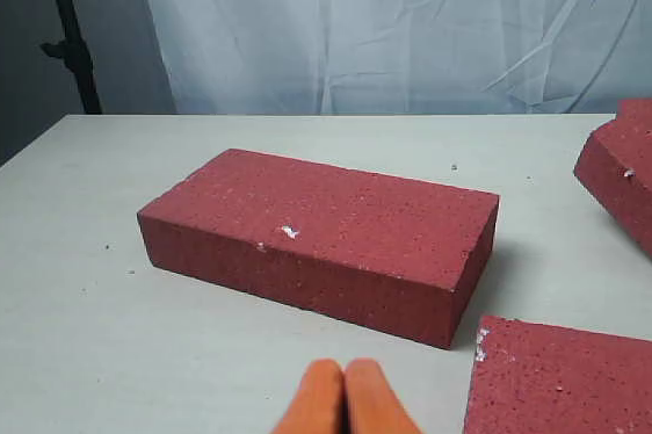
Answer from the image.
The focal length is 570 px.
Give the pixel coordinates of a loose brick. x=321, y=238
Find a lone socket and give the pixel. No lone socket in view, so I can't say.
